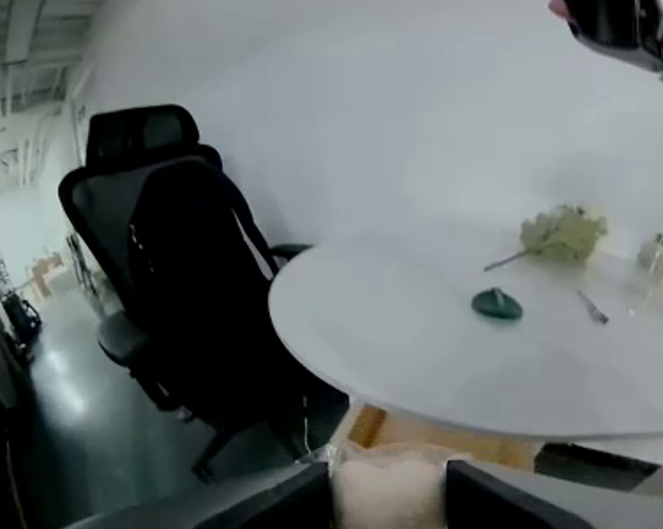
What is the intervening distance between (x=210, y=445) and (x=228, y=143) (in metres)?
1.09

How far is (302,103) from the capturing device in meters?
0.80

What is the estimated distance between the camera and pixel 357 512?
0.208 feet

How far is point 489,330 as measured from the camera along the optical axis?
208mm

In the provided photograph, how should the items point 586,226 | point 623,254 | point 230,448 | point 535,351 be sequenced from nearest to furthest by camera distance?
point 535,351, point 586,226, point 623,254, point 230,448

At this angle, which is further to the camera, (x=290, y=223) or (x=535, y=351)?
(x=290, y=223)

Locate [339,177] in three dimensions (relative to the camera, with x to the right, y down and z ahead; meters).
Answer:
(0.019, -0.257, 0.802)

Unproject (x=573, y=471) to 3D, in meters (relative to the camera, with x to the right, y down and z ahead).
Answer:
(0.831, 0.681, 0.490)

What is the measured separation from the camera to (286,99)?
828 millimetres

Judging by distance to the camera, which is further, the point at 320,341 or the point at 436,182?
the point at 436,182

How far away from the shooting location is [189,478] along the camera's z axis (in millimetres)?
757

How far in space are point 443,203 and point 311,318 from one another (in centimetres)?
53.3

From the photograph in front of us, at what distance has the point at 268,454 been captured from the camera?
813 mm

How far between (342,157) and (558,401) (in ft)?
2.54

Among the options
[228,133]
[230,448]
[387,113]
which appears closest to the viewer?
[387,113]

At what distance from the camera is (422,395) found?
150mm

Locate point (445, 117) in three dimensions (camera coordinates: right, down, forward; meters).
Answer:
(0.250, -0.364, 0.589)

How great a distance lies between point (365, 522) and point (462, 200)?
0.68 meters

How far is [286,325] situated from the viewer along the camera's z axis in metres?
0.25

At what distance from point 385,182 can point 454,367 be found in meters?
0.63

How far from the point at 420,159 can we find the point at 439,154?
0.166 ft

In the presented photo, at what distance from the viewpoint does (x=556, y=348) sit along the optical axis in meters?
0.17

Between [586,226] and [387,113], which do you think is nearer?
[586,226]
